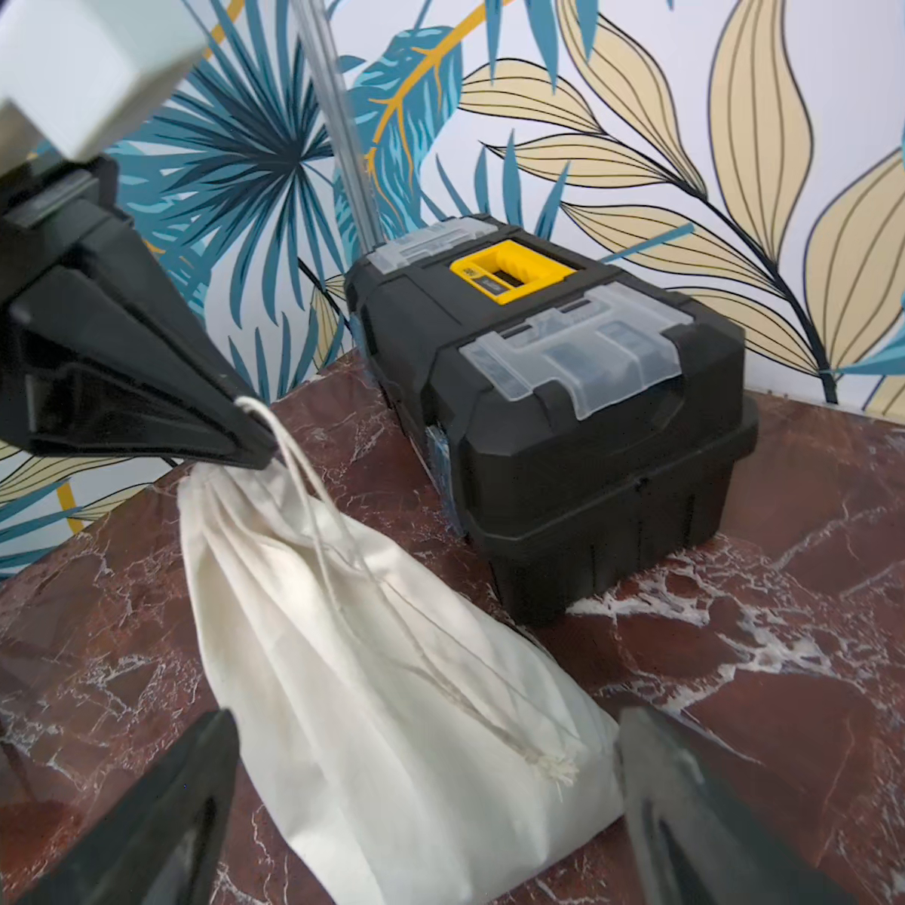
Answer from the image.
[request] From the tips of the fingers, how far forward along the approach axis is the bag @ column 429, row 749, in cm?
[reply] 6.6 cm
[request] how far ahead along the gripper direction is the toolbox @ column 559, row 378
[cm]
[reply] 22.3 cm
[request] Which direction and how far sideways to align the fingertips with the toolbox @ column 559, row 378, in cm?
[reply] 7.8 cm to the right
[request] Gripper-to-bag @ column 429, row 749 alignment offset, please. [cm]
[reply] 0.1 cm to the right, 10.0 cm down
